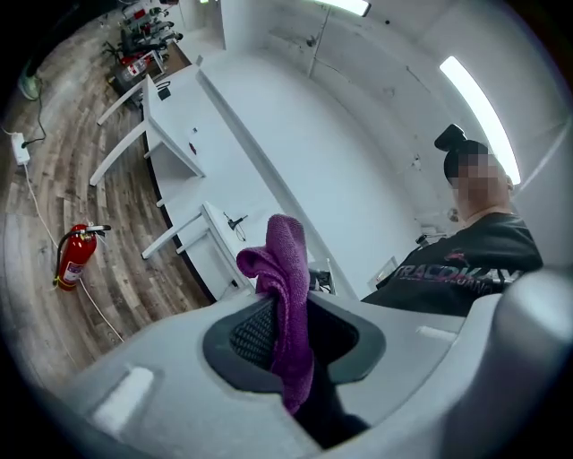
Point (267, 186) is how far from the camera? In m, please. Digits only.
1.52
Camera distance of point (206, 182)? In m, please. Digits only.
1.44
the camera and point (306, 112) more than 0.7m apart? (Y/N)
Y
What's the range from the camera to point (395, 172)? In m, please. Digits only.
1.65
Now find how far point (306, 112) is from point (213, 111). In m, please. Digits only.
1.39
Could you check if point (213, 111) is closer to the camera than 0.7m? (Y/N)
N
